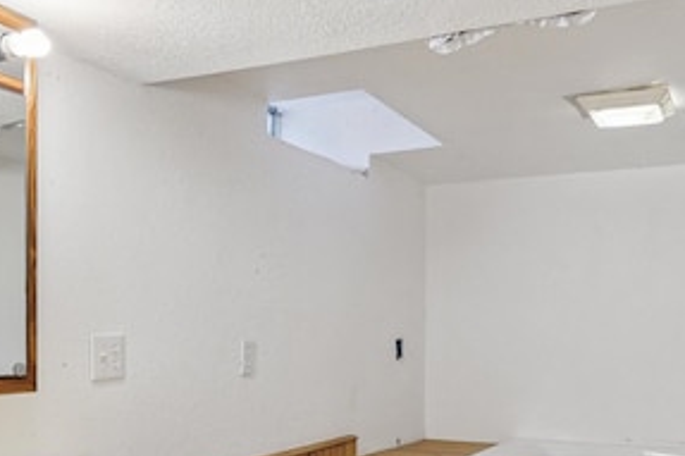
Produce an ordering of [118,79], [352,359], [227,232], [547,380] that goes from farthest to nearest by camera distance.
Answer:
[547,380] → [352,359] → [227,232] → [118,79]

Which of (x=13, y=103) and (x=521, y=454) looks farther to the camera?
(x=521, y=454)

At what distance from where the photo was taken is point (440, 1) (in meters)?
1.64

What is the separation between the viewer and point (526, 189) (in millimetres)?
3846

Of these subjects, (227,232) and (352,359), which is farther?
(352,359)

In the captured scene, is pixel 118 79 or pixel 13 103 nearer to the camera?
pixel 13 103

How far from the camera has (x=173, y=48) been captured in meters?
1.88

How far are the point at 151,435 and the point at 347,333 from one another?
4.02 ft

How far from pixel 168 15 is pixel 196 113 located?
63cm

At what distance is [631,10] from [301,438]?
171 centimetres

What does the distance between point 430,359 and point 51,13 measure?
273 cm

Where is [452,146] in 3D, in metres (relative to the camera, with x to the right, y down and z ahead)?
(0.45, -0.32, 3.24)

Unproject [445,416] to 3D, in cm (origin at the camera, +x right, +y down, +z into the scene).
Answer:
(53, 98, 385)

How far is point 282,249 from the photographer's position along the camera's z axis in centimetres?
269

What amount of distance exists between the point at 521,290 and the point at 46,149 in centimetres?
259

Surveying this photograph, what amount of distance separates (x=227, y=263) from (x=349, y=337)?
883 millimetres

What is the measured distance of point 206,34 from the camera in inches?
71.1

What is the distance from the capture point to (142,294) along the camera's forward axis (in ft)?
6.67

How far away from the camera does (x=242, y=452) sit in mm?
2366

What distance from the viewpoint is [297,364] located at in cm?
272

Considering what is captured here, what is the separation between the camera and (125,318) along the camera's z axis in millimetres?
1966

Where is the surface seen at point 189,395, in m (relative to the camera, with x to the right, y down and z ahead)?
(-0.45, 0.49, 2.16)

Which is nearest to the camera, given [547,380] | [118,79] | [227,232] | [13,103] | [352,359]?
[13,103]
